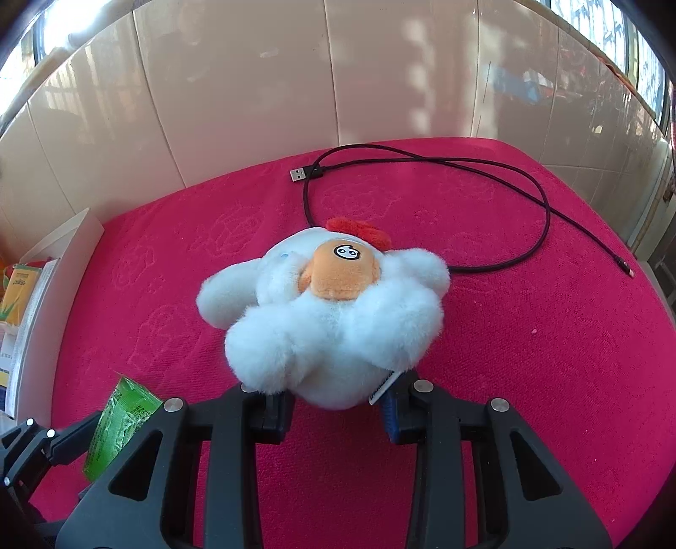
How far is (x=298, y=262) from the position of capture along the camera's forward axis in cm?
9.5

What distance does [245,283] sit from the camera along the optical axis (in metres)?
0.10

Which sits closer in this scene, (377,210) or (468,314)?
(468,314)

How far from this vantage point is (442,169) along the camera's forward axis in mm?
230

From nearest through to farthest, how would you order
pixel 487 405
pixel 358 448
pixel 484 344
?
pixel 487 405
pixel 358 448
pixel 484 344

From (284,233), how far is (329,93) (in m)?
0.18

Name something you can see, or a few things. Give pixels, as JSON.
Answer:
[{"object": "black USB cable", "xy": [423, 161]}, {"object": "box", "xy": [55, 270]}]

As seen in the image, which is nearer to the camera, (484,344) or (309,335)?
(309,335)

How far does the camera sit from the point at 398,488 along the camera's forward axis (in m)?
0.08

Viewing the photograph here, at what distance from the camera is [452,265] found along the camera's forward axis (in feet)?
0.49

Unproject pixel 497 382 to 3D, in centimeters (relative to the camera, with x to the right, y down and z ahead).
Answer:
(8.2, 5.4, 10.5)

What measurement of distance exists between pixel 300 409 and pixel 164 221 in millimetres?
234

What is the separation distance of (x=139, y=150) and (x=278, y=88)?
178 millimetres

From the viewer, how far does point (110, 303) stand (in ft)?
0.54

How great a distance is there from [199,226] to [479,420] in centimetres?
24.2

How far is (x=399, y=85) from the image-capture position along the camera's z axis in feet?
0.78

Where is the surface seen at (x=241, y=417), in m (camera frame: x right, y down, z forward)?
(-0.027, 0.041, 0.064)

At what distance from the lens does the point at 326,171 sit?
241mm
